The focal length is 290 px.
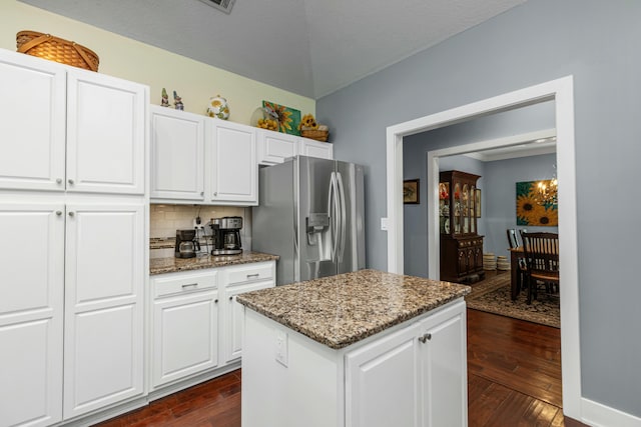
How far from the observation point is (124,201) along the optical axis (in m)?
1.92

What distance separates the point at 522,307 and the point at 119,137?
4880mm

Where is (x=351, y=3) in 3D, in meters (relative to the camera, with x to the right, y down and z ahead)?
(0.26, -1.78, 2.50)

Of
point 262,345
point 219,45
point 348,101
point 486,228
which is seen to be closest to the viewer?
point 262,345

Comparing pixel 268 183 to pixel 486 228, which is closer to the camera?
pixel 268 183

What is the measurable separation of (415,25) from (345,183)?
4.81 feet

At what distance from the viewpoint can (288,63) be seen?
10.5 ft

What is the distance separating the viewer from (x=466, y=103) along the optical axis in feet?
7.76

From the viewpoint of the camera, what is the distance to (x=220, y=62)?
2.94 m

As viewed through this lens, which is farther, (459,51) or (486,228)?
(486,228)

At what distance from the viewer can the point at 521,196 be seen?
6.82 meters

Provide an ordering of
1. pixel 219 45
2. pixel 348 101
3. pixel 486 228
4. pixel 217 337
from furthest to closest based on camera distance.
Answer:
pixel 486 228 → pixel 348 101 → pixel 219 45 → pixel 217 337

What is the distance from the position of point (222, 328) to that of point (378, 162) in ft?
6.96

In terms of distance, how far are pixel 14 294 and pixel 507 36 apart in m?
3.50

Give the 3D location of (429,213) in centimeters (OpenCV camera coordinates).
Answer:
(156, 0, 424)

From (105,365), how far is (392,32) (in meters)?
3.32

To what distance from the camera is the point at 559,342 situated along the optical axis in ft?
9.66

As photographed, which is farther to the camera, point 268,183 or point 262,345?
point 268,183

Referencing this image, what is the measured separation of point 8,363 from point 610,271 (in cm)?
339

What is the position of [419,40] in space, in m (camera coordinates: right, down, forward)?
(0.87, -1.53, 2.60)

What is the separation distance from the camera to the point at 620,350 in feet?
5.60

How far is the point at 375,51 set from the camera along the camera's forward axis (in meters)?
2.85

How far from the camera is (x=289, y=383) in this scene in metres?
1.07
